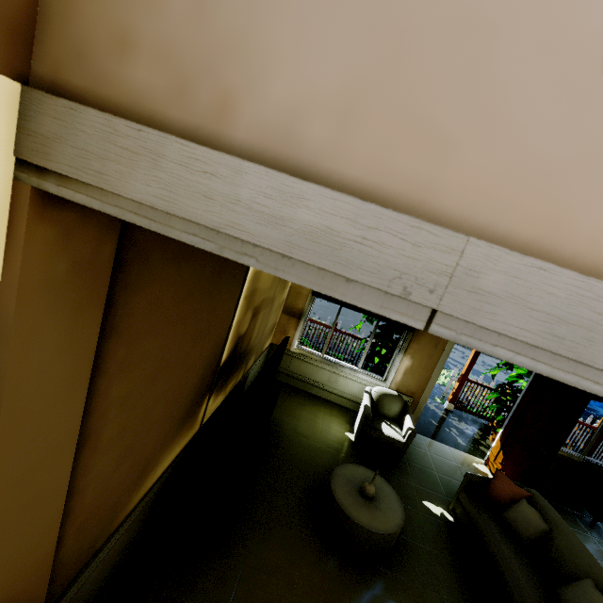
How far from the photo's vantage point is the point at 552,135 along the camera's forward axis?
533 millimetres

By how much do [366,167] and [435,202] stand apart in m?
0.15

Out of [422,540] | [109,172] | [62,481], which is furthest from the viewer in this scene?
[422,540]

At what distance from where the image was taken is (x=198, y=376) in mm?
2469

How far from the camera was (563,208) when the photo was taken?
55cm

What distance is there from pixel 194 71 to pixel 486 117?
57 cm

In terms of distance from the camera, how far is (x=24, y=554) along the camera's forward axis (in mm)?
1127

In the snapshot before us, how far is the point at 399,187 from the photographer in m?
0.58

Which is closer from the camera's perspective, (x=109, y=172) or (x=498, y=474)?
(x=109, y=172)

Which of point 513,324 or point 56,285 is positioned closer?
point 513,324

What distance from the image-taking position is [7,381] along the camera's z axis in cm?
81

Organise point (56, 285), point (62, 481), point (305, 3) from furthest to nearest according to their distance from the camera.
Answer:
1. point (62, 481)
2. point (56, 285)
3. point (305, 3)

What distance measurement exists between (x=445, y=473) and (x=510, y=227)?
5.67 meters

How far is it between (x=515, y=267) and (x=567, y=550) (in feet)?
14.1

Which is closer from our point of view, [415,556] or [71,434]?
[71,434]

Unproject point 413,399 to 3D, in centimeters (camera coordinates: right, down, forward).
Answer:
(209, 183, 566)

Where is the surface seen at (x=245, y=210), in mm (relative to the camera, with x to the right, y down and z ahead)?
(-116, -188, 623)

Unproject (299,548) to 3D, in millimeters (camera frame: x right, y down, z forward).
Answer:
(-23, 2453, 2990)

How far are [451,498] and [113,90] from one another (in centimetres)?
570

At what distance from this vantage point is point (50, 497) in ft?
3.78

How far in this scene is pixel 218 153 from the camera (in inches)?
24.0

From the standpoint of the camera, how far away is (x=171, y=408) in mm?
2164

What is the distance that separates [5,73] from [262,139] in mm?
546
